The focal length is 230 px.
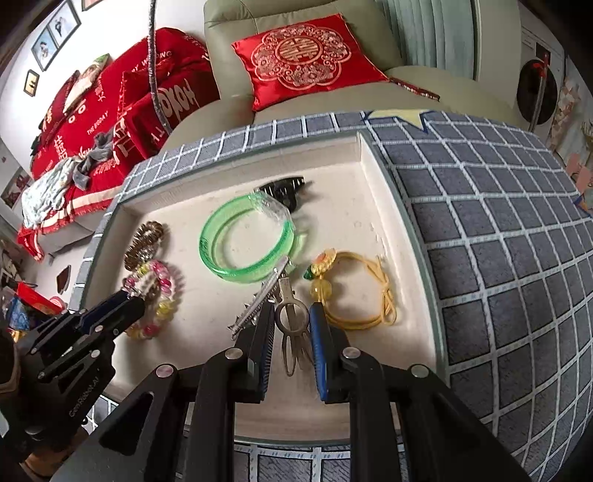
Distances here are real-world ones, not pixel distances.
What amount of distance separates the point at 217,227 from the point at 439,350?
0.584 feet

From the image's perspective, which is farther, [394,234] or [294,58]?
[294,58]

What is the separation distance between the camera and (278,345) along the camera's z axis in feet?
0.43

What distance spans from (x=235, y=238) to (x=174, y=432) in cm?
15.1

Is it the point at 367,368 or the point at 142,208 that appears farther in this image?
the point at 142,208

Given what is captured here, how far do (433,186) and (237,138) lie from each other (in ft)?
0.82

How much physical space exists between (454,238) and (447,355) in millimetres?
85

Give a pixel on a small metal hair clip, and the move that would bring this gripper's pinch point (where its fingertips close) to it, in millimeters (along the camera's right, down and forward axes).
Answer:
[292,330], offset (0, 7, -4)

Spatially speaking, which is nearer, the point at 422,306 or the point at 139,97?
the point at 422,306

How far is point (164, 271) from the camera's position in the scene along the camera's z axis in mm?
168

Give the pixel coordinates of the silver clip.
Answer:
[259,304]

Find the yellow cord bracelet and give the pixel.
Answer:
(356, 293)

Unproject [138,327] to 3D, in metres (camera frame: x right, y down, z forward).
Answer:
(-0.128, 0.062, 0.154)

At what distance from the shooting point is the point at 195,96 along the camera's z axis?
2.756ft

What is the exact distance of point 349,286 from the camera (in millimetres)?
141

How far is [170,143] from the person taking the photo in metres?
0.47

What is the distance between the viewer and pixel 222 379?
0.205 ft

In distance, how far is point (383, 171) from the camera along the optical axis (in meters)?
0.14

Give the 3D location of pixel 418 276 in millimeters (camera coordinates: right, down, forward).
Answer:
(67, 12, 106)

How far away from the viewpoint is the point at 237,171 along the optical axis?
0.668ft
